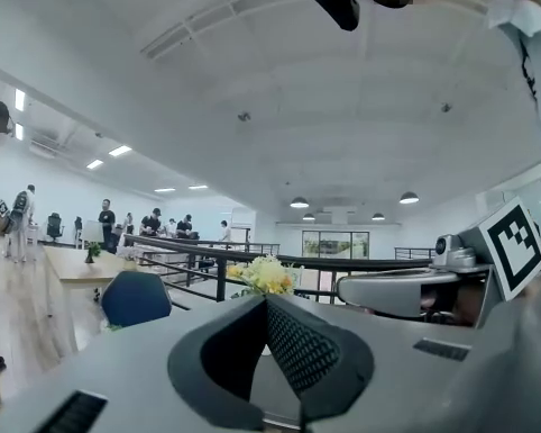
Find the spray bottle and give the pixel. Spray bottle not visible.
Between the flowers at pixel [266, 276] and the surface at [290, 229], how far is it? Roughly 23.8 ft.
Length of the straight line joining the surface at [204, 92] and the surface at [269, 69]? Roughly 4.1 ft.
